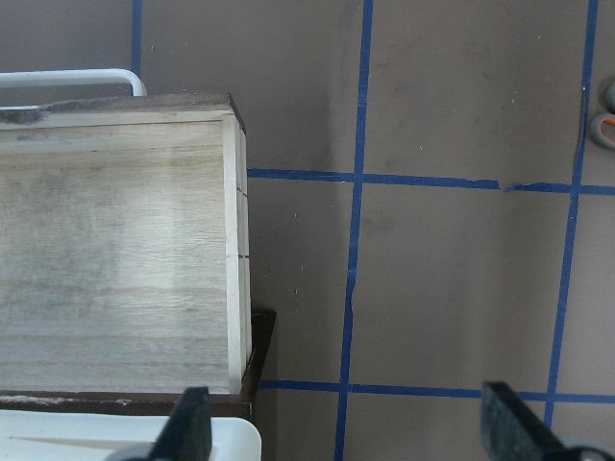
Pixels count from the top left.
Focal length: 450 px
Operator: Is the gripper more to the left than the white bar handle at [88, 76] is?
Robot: no
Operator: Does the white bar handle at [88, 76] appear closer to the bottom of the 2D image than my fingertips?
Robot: No.
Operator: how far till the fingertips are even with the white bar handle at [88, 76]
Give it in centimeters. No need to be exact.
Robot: Estimated 21 cm.
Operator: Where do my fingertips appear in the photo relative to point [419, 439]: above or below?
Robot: In the photo, the fingertips are above point [419, 439].
